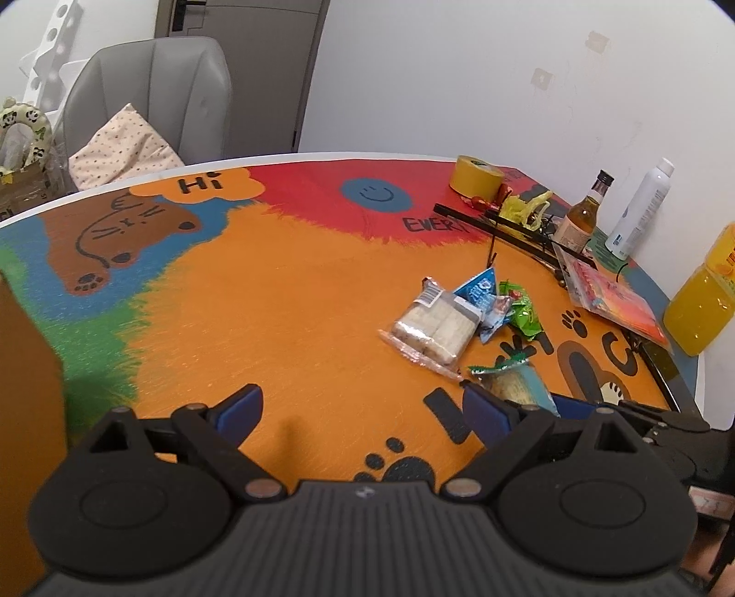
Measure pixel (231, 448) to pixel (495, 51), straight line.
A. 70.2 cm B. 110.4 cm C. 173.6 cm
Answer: B.
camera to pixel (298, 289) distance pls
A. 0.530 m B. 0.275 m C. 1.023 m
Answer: B.
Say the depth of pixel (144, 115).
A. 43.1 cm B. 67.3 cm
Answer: B.
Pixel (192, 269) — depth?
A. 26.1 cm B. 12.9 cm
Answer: A.
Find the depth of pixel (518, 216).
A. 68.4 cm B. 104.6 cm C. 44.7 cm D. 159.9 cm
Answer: C.
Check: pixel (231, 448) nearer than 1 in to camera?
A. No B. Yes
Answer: A.
